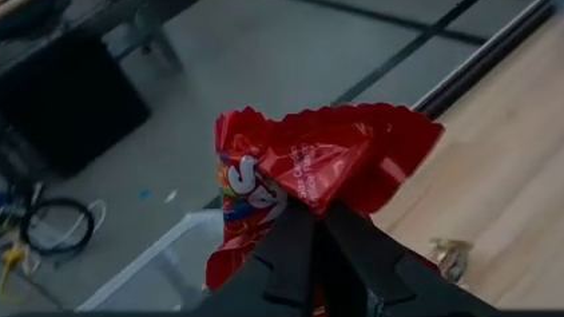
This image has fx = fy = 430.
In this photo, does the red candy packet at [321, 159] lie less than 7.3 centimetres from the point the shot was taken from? no
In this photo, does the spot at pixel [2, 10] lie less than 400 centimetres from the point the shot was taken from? yes
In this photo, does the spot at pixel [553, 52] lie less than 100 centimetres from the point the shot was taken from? yes
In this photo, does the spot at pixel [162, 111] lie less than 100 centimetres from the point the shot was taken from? no
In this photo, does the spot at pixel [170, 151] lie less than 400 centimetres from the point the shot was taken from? yes
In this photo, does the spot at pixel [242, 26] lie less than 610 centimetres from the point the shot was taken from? yes
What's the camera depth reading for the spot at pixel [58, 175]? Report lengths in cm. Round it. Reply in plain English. The estimated depth of the spot at pixel [58, 175] from the camera is 239 centimetres.
